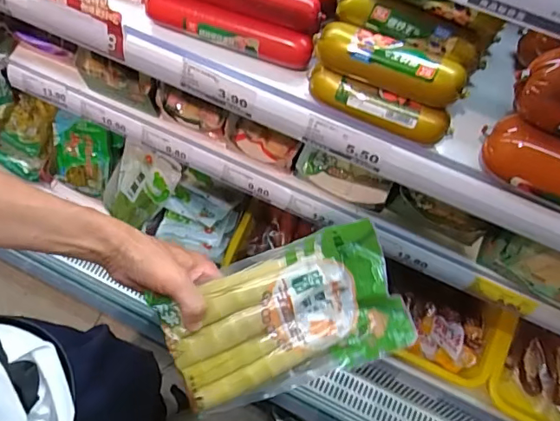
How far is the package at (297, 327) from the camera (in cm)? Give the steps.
Edge pixels: (172, 362), (386, 280)
Actual size ≈ 21.9 cm
Apparent size = √((386 − 172)² + (362 − 280)²) = 229 px
Focal length ≈ 490 px
Distance from the camera = focal length × actual size ÷ apparent size = 490 × 21.9 ÷ 229 = 46.9 cm
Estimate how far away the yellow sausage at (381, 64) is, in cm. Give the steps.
Edge pixels: (316, 38), (463, 92)
Actual size ≈ 14.3 cm
Apparent size = √((463 − 316)² + (92 − 38)²) = 157 px
Distance from the camera = focal length × actual size ÷ apparent size = 490 × 14.3 ÷ 157 = 44.6 cm
